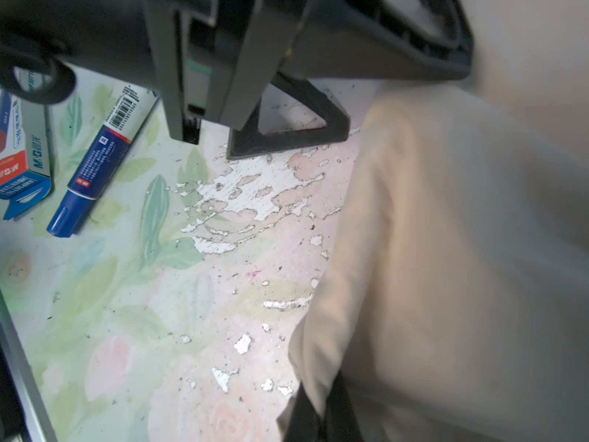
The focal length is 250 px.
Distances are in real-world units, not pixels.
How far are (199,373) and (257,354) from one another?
42 mm

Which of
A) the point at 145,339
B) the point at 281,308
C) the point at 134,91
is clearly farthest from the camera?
the point at 134,91

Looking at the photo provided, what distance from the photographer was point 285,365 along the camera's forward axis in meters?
0.152

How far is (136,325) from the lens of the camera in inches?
7.36

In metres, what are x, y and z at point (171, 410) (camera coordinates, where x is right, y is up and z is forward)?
(-0.079, -0.116, 0.167)

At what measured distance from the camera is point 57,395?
194 millimetres

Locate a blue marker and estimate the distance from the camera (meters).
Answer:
(94, 165), 0.203 meters

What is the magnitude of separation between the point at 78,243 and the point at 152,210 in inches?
2.70

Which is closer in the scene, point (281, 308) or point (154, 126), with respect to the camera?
point (281, 308)

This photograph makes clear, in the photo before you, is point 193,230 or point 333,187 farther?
point 193,230

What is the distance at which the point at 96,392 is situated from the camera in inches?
7.29

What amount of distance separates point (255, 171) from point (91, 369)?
0.177 metres

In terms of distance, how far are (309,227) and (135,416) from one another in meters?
0.166

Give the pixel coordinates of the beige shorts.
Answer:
(475, 268)

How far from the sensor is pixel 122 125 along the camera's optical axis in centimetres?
20.5

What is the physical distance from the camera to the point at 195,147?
7.97 inches

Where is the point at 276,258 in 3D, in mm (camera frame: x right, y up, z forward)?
(-11, -24, 167)

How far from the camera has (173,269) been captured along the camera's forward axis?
0.187 metres

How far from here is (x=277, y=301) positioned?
16.2 centimetres
